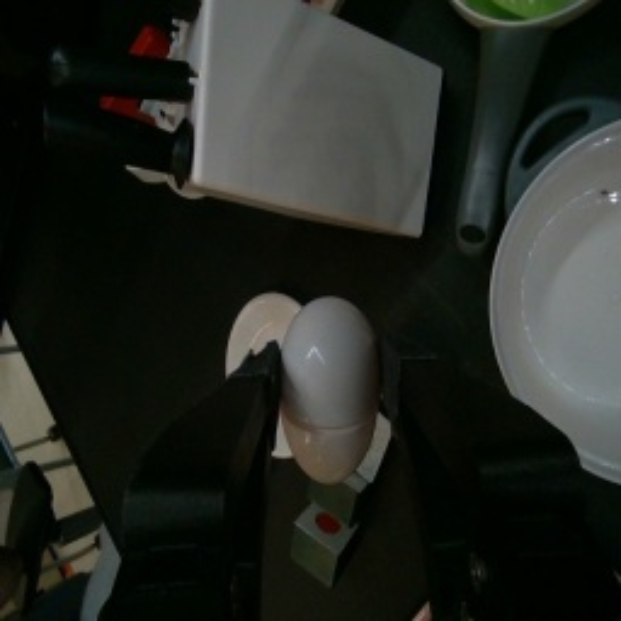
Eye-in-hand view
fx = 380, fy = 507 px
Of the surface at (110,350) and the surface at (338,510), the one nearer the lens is the surface at (338,510).
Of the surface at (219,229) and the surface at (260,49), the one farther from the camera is the surface at (219,229).
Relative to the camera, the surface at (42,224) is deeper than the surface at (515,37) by 39.0 cm.
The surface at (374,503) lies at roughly 29.2 cm from the camera.
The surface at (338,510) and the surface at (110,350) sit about 35.6 cm from each other.
